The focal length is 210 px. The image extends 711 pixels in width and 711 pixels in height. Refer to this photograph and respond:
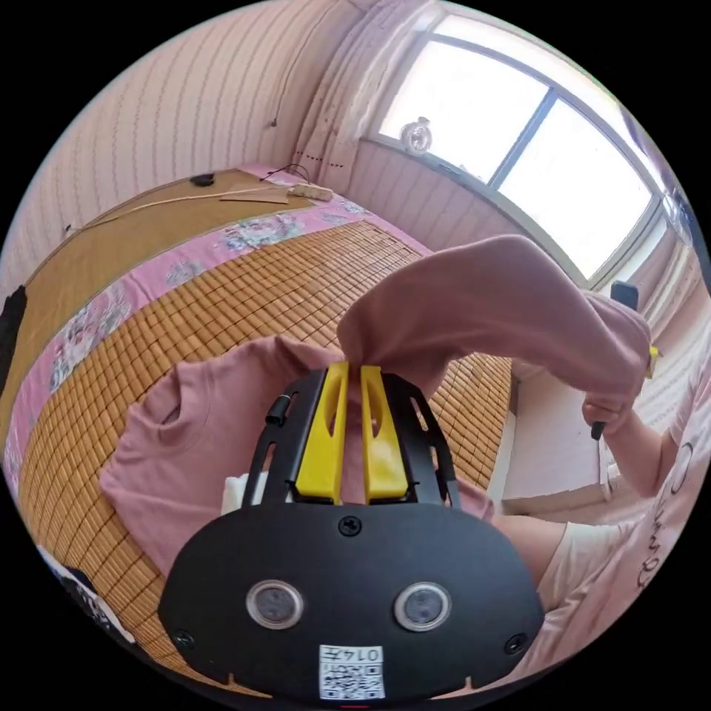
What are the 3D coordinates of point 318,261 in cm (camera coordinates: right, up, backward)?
(-11.8, 28.8, -54.5)

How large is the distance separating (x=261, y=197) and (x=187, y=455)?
998 millimetres

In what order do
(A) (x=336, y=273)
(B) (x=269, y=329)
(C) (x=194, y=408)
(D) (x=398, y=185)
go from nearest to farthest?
(C) (x=194, y=408), (B) (x=269, y=329), (A) (x=336, y=273), (D) (x=398, y=185)

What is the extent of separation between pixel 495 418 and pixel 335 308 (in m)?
0.489

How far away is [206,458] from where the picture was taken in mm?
226

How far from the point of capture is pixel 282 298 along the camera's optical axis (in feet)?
1.414

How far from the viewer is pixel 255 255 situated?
0.482 meters

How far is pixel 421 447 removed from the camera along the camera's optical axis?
0.243ft

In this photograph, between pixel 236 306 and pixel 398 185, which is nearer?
pixel 236 306

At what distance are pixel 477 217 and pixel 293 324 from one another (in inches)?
56.95

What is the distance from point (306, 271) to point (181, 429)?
45.1 centimetres

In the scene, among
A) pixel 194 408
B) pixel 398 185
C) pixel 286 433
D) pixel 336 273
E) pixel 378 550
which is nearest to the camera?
pixel 378 550

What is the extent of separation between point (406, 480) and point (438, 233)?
1645mm

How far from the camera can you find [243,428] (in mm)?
266

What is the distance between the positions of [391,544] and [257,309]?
17.44 inches

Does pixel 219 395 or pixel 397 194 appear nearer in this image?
pixel 219 395

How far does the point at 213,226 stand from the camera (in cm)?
49.9

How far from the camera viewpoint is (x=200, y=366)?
10.49 inches

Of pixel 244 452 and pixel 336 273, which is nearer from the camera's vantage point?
pixel 244 452

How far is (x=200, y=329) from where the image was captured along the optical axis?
1.068 feet

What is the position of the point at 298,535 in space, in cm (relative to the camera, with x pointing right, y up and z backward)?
(-1.6, -4.5, -4.3)

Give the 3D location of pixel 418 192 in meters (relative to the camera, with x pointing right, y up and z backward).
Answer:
(0.420, 1.217, -1.153)

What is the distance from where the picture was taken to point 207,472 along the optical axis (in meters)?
0.218
